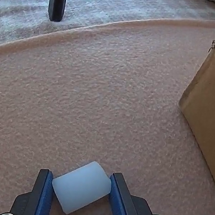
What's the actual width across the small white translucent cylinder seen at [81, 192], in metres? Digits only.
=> 0.021
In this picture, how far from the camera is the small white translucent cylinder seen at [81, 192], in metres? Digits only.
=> 0.114
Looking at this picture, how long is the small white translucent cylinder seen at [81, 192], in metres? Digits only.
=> 0.030
